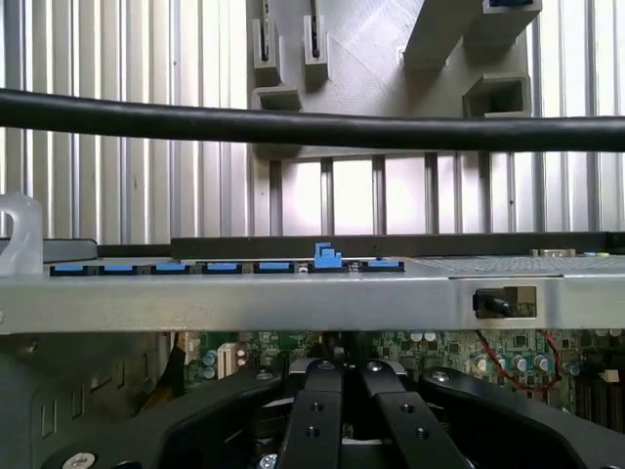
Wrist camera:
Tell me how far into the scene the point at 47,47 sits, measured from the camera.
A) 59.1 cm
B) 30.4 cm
B
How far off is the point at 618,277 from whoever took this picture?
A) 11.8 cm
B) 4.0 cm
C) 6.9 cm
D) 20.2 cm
A
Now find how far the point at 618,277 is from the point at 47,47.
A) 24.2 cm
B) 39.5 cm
B
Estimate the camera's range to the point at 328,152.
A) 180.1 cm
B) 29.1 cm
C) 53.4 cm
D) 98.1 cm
B
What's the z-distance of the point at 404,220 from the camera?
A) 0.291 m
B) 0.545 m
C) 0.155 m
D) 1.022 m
A
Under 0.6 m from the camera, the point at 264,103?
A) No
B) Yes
B
